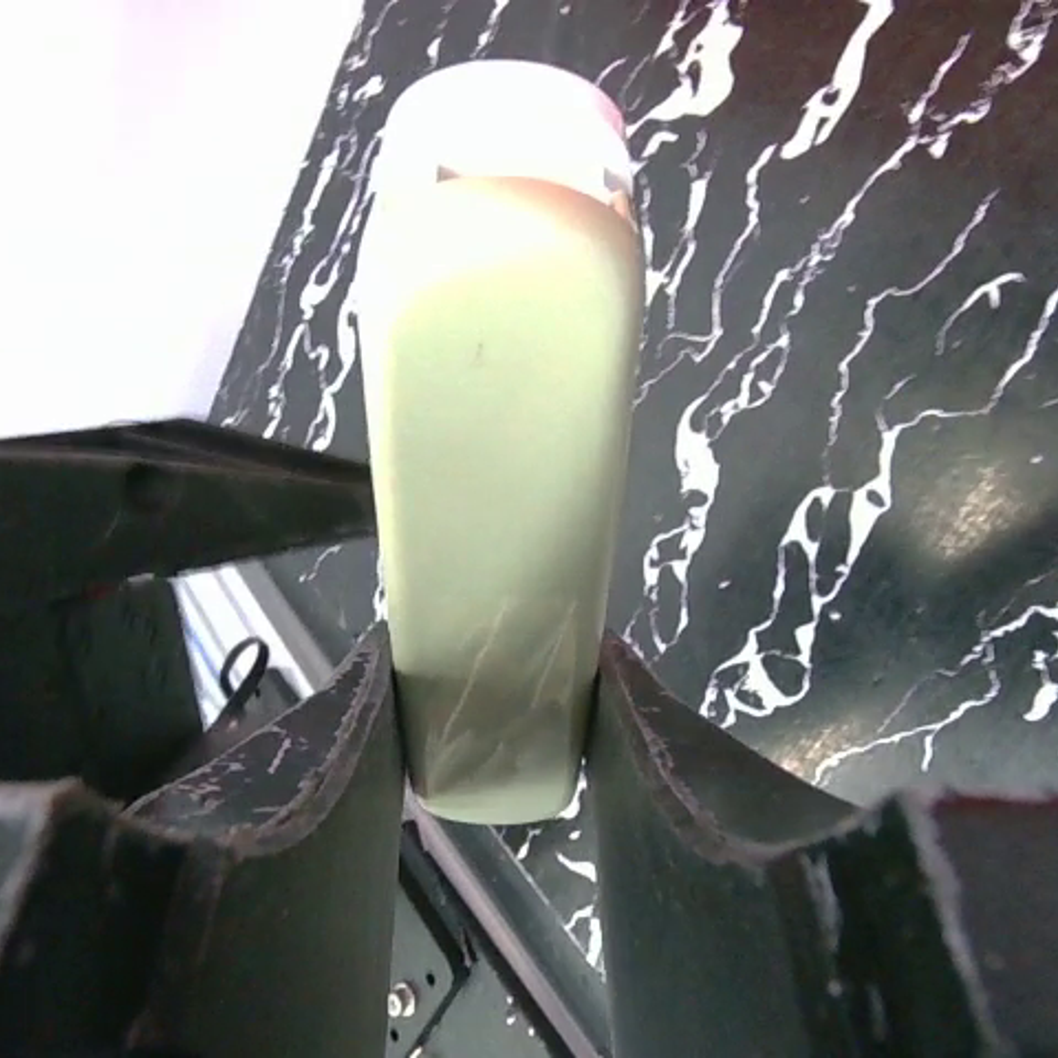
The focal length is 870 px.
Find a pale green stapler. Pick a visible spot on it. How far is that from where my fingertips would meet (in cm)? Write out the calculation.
Where the fingertips would meet: pixel (501, 651), depth ~ 14.9 cm
Pale green stapler: pixel (492, 441), depth ~ 9.1 cm
Forward = object depth - fingertip depth = 9.1 - 14.9 = -5.8 cm
Right of the fingertips ~ 0.0 cm
Down from the fingertips ~ -2.9 cm
Distance = sqrt(forward**2 + right**2 + down**2) = sqrt((-5.8)**2 + 0.0**2 + (-2.9)**2) = 6.5 cm
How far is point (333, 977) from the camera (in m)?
0.081
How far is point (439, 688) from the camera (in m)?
0.119
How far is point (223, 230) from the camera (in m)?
0.527
